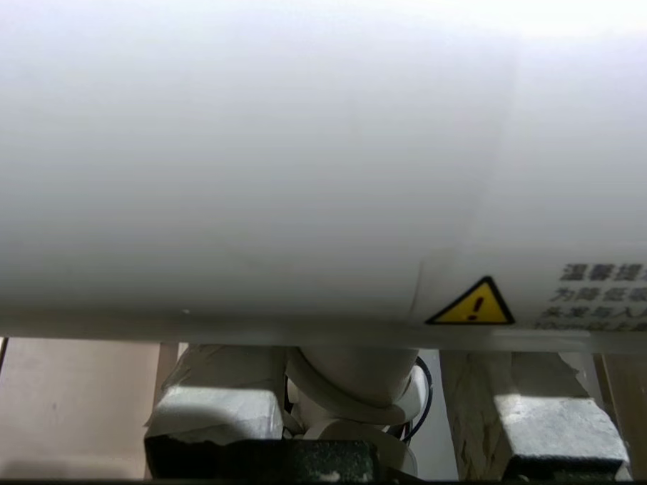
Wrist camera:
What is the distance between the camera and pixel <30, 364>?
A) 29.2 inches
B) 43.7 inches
A)

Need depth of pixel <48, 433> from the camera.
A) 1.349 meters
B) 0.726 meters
B)

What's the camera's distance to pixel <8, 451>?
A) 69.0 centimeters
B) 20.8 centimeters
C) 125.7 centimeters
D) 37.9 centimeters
A)

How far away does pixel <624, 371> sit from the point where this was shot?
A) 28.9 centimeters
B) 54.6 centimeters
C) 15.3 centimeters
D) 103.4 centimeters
D)

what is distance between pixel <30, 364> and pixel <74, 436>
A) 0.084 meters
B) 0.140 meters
B)

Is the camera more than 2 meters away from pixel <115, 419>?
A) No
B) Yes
A)

